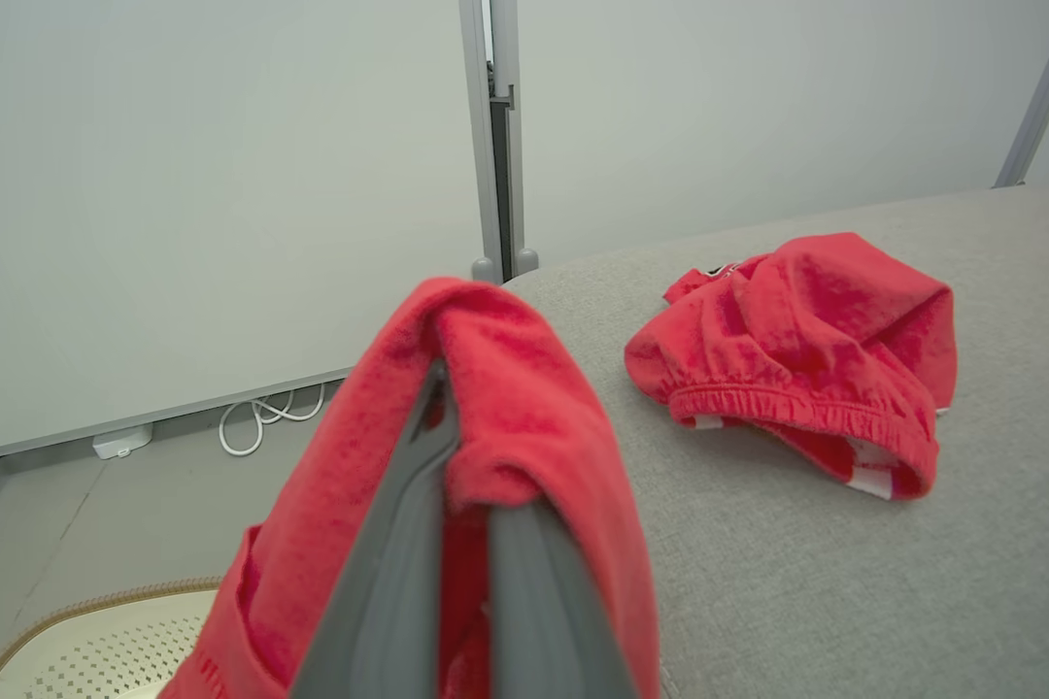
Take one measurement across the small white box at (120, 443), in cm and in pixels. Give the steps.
Real span ≈ 9.8 cm
Endpoints: (95, 449), (150, 436)
Span in the image = sqrt((150 - 95)^2 + (449 - 436)^2) = 57 px
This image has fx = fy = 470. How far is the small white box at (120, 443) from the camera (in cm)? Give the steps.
Distance from the camera = focal length * real span / span in the image = 470 * 9.8 / 57 = 80.8 cm
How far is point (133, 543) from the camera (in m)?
0.70
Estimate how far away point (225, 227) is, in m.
0.70
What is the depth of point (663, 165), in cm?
79.0
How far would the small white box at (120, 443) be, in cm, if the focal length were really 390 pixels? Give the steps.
Distance from the camera = focal length * real span / span in the image = 390 * 9.8 / 57 = 67.1 cm
